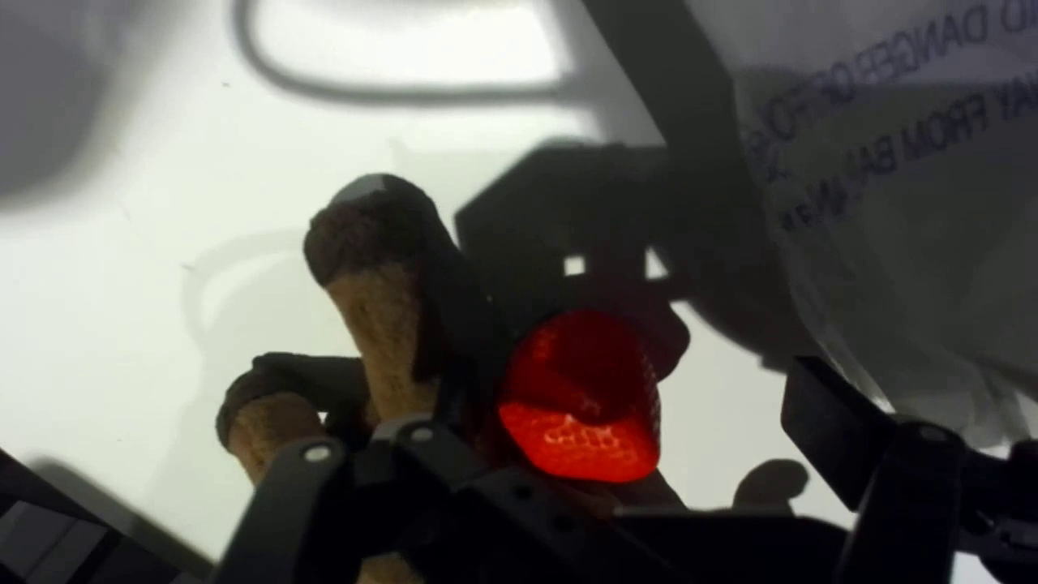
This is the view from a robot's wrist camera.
I'm about to grab the red strawberry. How wide is it? (Unit: mm) Tell me briefly.
To fit around the red strawberry, the fingers should spread 41 millimeters.

